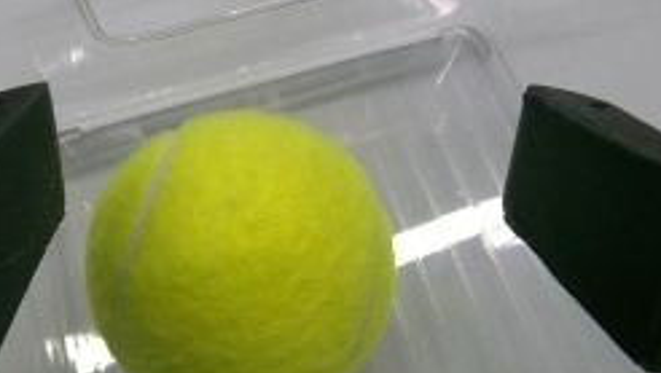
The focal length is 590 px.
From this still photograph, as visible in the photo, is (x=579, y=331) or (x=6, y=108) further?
(x=579, y=331)

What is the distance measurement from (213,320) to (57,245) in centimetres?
8.5

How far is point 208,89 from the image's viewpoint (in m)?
0.188

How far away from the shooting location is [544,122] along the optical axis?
98mm

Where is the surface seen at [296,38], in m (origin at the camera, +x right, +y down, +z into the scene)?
(-0.012, -0.050, 0.198)

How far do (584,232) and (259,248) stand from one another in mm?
52

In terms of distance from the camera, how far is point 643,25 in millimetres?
207

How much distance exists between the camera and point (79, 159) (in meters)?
0.177

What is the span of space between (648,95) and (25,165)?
0.185 metres

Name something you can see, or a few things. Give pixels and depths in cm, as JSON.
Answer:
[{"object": "fuzzy yellow-green tennis ball", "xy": [240, 261], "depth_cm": 10.6}]

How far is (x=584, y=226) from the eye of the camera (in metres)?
0.092

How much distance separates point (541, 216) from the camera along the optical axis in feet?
0.331

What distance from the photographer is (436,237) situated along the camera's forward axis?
0.570 ft

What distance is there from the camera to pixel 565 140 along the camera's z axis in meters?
0.094

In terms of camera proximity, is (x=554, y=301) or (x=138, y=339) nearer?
(x=138, y=339)

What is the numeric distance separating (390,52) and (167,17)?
0.079 m

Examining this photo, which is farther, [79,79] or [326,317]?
[79,79]

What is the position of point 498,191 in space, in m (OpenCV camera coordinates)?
(0.048, 0.001, 0.181)
